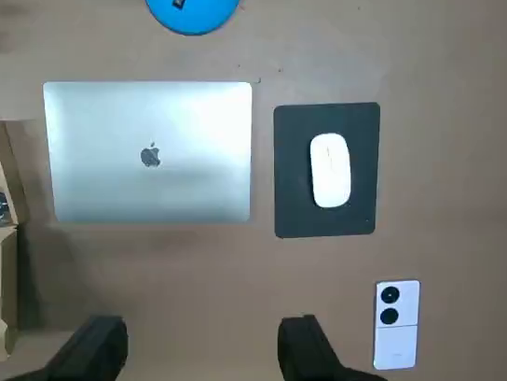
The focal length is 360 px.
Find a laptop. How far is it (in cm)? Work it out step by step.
Position in the image: (143, 150)
Opposite edges: (49, 152), (250, 152)
Size in the image = 250 − 49 = 201 px
Actual size ≈ 30.4 cm
Depth = focal length × actual size / size in the image = 360 × 30.4 / 201 = 54.4 cm
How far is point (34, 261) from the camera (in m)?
0.585
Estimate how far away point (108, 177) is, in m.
0.554
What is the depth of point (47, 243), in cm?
57.9
